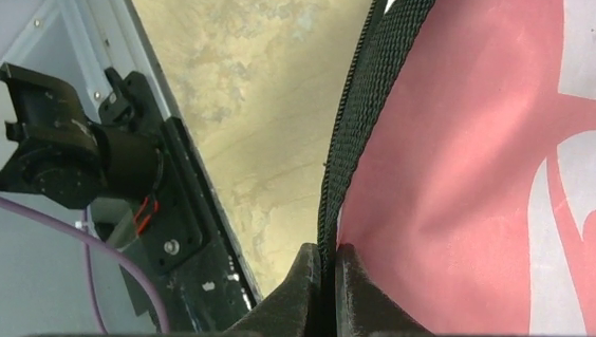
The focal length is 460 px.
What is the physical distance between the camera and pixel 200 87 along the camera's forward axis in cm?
44.0

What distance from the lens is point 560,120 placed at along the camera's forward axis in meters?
0.231

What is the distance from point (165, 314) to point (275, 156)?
178 mm

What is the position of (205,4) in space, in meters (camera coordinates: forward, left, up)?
(0.449, 0.085, 0.152)

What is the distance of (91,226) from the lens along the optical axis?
49.5 centimetres

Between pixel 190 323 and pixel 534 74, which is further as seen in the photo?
pixel 190 323

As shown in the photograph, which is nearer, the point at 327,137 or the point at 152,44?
the point at 327,137

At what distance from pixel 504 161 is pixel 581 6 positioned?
0.299 feet

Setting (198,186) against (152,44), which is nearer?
(198,186)

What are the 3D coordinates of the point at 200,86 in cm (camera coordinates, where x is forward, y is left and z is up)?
(44.0, 8.9, 7.5)

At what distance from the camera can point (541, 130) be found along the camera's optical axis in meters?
0.230

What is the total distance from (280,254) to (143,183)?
14.5 centimetres

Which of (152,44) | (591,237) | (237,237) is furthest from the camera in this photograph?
(152,44)

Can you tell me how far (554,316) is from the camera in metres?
0.226

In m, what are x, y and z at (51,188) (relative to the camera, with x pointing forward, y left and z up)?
(0.346, 0.179, -0.015)

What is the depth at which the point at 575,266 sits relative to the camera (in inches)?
8.93

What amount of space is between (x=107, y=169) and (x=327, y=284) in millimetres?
322

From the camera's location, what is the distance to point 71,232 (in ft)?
1.178

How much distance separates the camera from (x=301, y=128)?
0.371 meters

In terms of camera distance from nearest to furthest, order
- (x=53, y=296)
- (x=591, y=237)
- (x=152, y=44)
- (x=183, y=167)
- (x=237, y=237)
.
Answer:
(x=591, y=237), (x=237, y=237), (x=183, y=167), (x=152, y=44), (x=53, y=296)

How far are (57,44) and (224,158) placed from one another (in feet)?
0.997

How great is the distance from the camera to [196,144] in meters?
0.434

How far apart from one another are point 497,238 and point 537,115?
0.066 meters
